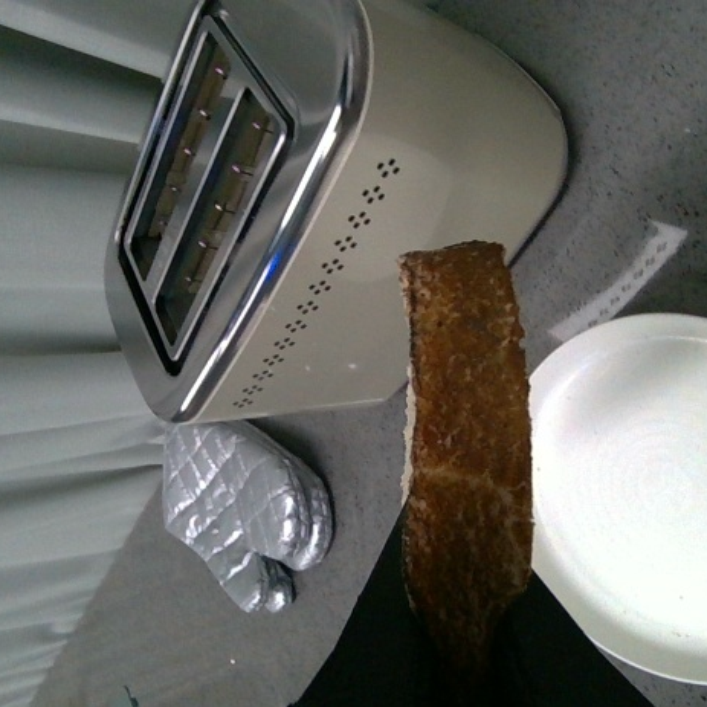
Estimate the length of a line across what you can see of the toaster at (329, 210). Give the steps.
Actual span ≈ 25.5 cm
Edges: (119, 210), (545, 210)
Span in the image = 545 − 119 = 426 px
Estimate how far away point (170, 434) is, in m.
0.67
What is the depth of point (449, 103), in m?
0.27
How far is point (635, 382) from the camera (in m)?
0.33
